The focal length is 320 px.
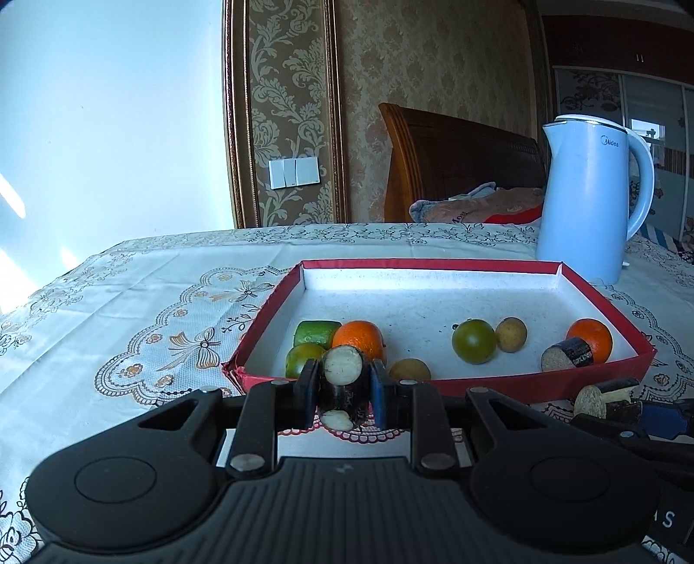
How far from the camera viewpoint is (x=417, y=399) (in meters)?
0.089

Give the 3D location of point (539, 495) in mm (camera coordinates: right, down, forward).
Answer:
(37, 39, 44)

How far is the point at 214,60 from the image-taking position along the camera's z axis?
2.322 ft

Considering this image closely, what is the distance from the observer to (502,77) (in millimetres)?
1705

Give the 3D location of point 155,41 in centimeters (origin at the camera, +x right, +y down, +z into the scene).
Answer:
(-54.0, -71.1, 60.9)

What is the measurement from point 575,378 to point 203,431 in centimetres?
21.5

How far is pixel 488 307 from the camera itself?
1.009 feet

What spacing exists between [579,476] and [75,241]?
1054 millimetres

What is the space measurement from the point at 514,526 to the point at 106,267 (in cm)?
67.7

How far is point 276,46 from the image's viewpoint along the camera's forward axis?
30.88 inches

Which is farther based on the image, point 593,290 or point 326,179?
point 326,179

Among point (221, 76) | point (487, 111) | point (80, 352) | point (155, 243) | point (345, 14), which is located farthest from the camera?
point (487, 111)

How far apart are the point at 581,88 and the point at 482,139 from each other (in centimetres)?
235.8

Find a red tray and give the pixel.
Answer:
(477, 384)

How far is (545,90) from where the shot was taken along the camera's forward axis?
2.155m

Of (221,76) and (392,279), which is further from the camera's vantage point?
(221,76)

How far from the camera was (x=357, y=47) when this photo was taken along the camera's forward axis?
100.5 centimetres

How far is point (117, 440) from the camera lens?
0.056 metres

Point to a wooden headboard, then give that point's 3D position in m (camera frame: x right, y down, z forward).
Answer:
(456, 161), at (0.527, -0.597, 1.377)
